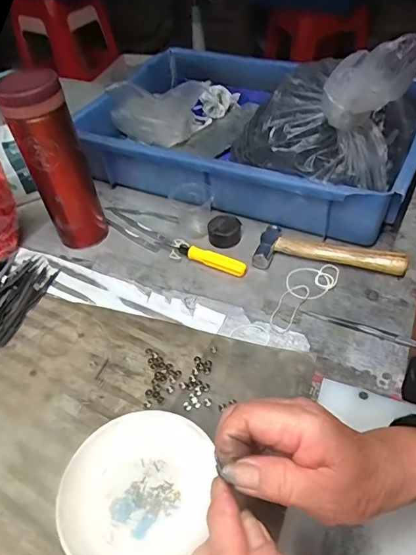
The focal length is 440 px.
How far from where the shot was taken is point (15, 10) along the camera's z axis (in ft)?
6.49

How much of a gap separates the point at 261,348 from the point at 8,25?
230.3cm

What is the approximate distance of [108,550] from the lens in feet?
0.96

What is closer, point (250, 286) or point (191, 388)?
point (191, 388)

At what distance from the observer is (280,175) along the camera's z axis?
469 mm

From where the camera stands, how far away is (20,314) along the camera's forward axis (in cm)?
46.5

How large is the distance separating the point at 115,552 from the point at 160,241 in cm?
33.5

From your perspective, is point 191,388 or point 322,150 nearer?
point 191,388

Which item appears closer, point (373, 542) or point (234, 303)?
point (373, 542)

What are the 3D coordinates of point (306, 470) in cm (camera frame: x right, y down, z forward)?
(5.1, 10.0, 22.2)

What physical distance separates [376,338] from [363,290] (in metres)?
0.06

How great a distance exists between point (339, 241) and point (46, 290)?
33.4cm

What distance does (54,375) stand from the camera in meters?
0.41

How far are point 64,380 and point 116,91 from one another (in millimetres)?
407

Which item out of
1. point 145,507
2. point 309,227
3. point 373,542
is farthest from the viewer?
point 309,227

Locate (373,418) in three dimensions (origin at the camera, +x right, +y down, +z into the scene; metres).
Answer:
(0.131, 0.112, 0.339)

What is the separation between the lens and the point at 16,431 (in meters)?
0.37

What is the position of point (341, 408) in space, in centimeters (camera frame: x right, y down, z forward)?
(11.0, 10.8, 35.5)

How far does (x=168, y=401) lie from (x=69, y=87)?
28.90 inches

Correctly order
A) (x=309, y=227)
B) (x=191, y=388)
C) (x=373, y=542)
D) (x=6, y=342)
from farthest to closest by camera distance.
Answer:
(x=309, y=227)
(x=6, y=342)
(x=191, y=388)
(x=373, y=542)

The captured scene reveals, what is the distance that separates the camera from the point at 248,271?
487 millimetres

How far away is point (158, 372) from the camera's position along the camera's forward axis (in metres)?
0.40

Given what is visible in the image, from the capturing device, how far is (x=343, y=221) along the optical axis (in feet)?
1.59
